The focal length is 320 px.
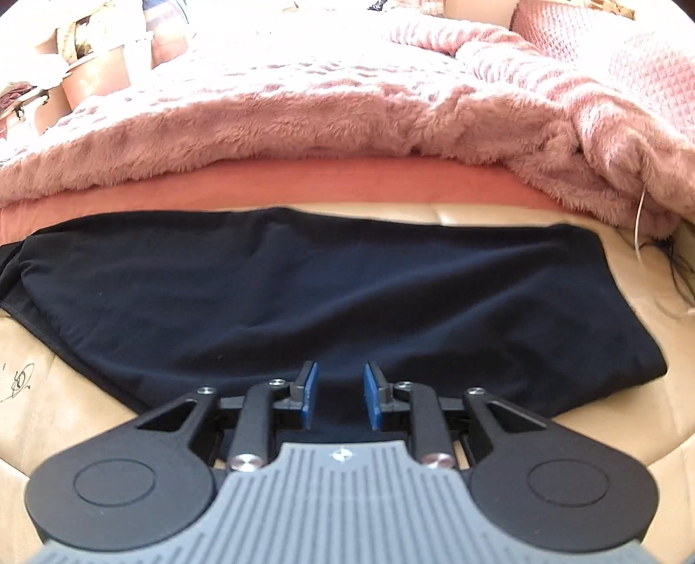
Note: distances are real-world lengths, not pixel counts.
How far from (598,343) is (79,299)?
0.490 metres

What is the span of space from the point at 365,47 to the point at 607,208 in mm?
1092

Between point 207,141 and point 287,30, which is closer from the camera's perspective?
point 207,141

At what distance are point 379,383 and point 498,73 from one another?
0.765 metres

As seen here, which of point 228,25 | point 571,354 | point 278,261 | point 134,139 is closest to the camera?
point 571,354

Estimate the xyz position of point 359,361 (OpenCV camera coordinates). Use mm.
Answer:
(10, 44, 205)

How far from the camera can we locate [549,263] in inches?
10.46

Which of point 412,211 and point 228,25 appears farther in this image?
point 228,25

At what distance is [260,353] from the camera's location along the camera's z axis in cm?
21.5

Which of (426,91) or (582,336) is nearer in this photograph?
(582,336)

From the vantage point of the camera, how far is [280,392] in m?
0.093

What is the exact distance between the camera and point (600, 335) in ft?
0.691

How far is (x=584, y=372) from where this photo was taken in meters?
0.189

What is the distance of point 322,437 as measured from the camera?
173 millimetres

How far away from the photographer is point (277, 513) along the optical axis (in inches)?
1.75

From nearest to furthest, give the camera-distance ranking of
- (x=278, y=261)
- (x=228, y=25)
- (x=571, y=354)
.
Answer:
(x=571, y=354)
(x=278, y=261)
(x=228, y=25)

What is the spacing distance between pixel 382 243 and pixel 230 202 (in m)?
0.182

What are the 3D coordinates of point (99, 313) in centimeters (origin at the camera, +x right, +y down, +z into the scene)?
(-23.1, 2.0, 24.4)

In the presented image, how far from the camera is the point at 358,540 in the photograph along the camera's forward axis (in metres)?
0.039

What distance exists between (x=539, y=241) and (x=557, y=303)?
0.278 ft

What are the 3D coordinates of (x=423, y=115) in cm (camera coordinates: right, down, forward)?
(10.4, -22.9, 37.0)

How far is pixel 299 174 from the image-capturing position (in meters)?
0.377

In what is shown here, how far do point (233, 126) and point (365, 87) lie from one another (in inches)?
7.26
